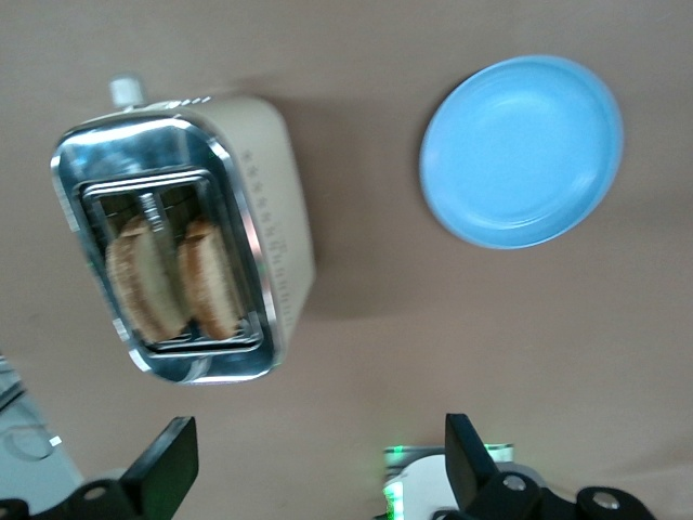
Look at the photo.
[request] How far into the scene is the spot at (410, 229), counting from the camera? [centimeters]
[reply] Around 50.5 cm.
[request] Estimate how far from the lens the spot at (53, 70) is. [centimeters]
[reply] That's 46.5 cm.
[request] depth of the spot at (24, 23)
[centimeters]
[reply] Around 44.7 cm.
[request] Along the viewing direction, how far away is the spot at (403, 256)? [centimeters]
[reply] The camera is 52.1 cm from the spot at (403, 256).
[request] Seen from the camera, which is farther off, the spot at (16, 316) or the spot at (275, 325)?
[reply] The farther one is the spot at (16, 316).
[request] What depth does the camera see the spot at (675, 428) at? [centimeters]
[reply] Roughly 59.1 cm from the viewpoint.
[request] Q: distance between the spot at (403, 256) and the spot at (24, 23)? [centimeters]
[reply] roughly 48.8 cm
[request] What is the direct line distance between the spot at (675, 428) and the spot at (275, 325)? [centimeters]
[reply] It's about 59.8 cm.
